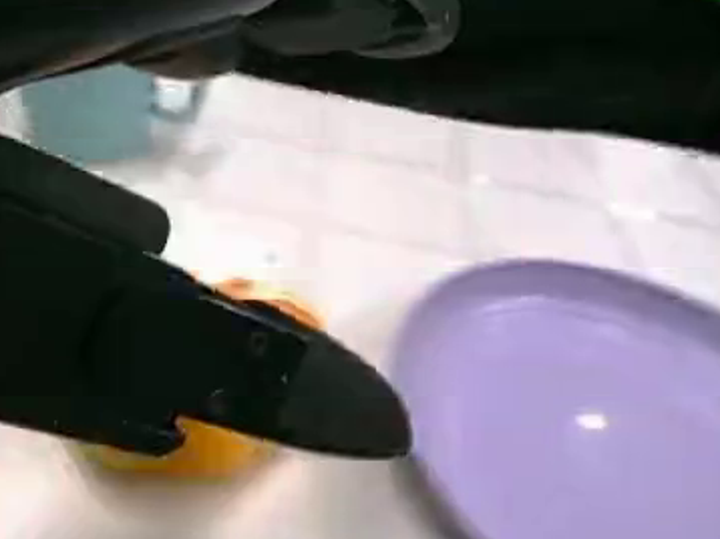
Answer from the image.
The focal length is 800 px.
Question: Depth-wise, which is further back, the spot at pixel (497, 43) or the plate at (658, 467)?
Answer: the spot at pixel (497, 43)

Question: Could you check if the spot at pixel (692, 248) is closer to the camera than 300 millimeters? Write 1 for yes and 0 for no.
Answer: 0

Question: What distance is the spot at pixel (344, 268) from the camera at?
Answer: approximately 38.7 centimeters

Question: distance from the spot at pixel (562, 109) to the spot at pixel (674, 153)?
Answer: approximately 22.0 centimeters

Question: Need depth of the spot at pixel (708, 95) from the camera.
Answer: approximately 79.8 centimeters

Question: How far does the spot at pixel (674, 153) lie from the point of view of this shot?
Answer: approximately 59.9 centimeters

